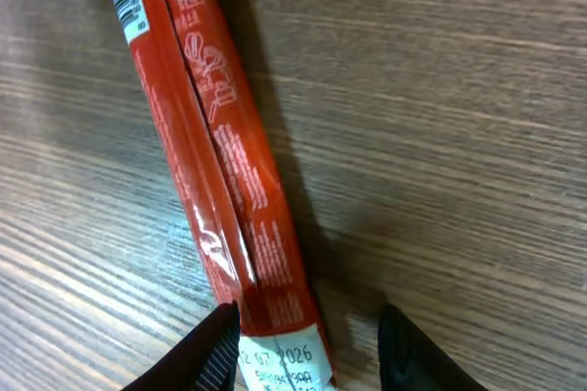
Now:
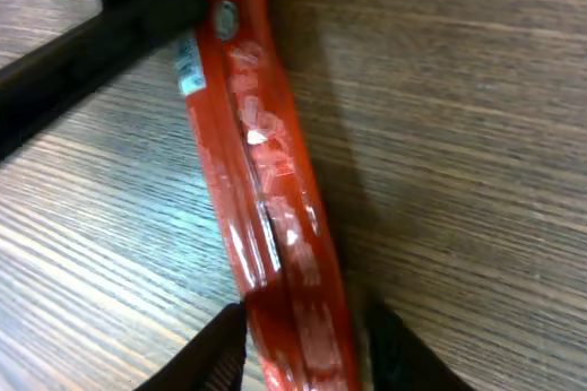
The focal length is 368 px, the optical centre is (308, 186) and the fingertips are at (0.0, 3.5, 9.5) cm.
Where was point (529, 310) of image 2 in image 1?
[577, 322]
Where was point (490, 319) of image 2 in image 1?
[534, 332]
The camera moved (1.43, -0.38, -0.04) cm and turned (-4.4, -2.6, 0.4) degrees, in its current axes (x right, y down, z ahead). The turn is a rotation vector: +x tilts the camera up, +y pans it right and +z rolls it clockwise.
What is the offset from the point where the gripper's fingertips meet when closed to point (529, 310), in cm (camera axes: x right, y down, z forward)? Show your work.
In image 1: (577, 322)
Lens distortion: small
Without the rotation = (577, 322) rotated by (4.4, 2.6, -0.4) degrees = (597, 293)
Parallax in x = 597 - 529 = 68 px
Pixels from centre = 597 - 308 = 289 px
Depth = (focal length * move right - pixels from centre * move ahead) / parallax = (368 * 1.43 - 289 * (-0.04)) / 68 = (526.24 - (-11.56)) / 68 = 537.8 / 68 = 7.9 cm
Right of the camera = (x - centre x) * depth / focal length = (529 - 308) * 7.9 / 368 = 4.7 cm
Down from the camera = (y - centre y) * depth / focal length = (310 - 186) * 7.9 / 368 = 2.7 cm
Offset = (right, down, depth) - fingertips = (4.7, 2.7, 7.9) - (0.0, 3.5, 9.5) = (4.7, -0.8, -1.6) cm
Between the fingers? maybe
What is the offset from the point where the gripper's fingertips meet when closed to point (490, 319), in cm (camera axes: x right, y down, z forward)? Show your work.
In image 1: (534, 332)
Lens distortion: small
Without the rotation = (534, 332) rotated by (4.4, 2.6, -0.4) degrees = (552, 302)
Parallax in x = 552 - 490 = 62 px
Pixels from centre = 552 - 308 = 244 px
Depth = (focal length * move right - pixels from centre * move ahead) / parallax = (368 * 1.43 - 244 * (-0.04)) / 62 = (526.24 - (-9.76)) / 62 = 536 / 62 = 8.6 cm
Right of the camera = (x - centre x) * depth / focal length = (490 - 308) * 8.6 / 368 = 4.3 cm
Down from the camera = (y - centre y) * depth / focal length = (319 - 186) * 8.6 / 368 = 3.1 cm
Offset = (right, down, depth) - fingertips = (4.3, 3.1, 8.6) - (0.0, 3.5, 9.5) = (4.3, -0.4, -0.9) cm
Between the fingers? maybe
